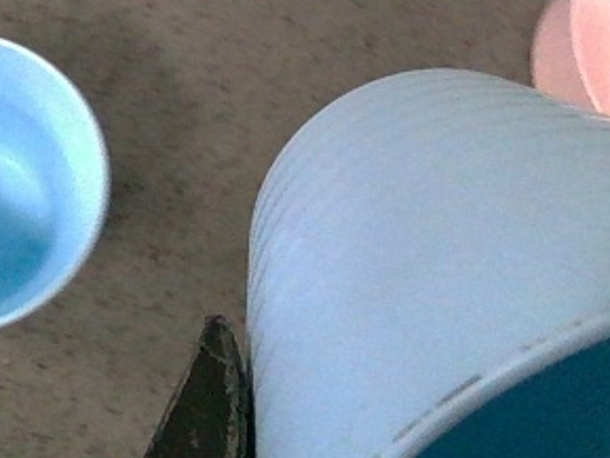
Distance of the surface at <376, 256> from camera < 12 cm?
yes
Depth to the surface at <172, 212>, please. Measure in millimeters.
293 mm
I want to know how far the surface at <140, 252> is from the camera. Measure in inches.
11.3 in
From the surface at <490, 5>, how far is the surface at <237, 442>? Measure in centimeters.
31.0 cm
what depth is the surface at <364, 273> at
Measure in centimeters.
8.3 cm
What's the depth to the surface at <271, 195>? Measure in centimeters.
12.4 cm
